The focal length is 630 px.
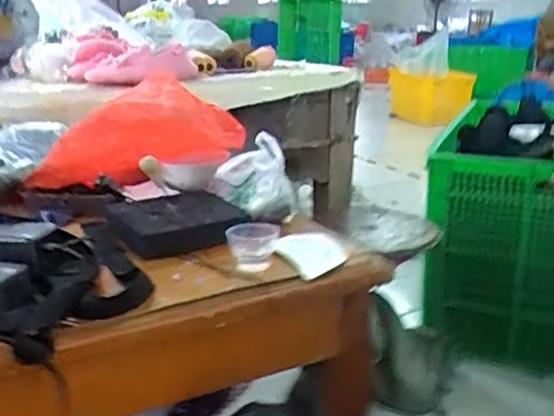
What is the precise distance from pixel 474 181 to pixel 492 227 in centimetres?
11.1

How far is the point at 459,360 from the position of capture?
1.579 meters

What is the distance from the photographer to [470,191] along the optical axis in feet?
4.759

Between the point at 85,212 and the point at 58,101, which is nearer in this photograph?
the point at 85,212

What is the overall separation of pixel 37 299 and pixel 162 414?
0.630 metres

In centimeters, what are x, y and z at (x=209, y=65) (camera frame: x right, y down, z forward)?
(-14.5, -30.6, 136.2)

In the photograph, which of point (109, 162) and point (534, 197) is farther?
point (534, 197)

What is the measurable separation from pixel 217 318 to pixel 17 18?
3.510ft

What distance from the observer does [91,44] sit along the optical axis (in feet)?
4.249

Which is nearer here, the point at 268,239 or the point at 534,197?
the point at 268,239

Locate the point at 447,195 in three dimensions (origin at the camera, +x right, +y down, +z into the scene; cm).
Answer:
(40.5, -2.9, 149.5)

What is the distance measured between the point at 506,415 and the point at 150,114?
1100 millimetres

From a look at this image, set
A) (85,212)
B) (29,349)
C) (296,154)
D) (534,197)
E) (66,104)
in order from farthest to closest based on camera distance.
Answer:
(296,154)
(534,197)
(66,104)
(85,212)
(29,349)

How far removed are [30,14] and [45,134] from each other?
0.531 metres

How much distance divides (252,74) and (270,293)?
820 mm

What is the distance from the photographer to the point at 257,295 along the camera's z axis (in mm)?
657

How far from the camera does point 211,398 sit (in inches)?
47.54

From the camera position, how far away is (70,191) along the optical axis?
0.915 m

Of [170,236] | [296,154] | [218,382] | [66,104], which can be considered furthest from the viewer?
[296,154]

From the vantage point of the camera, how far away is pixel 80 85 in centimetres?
117.9

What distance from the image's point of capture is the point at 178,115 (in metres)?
0.908

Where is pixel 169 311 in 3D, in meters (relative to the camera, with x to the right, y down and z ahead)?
(-0.106, 0.102, 0.629)

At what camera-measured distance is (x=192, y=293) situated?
656 mm
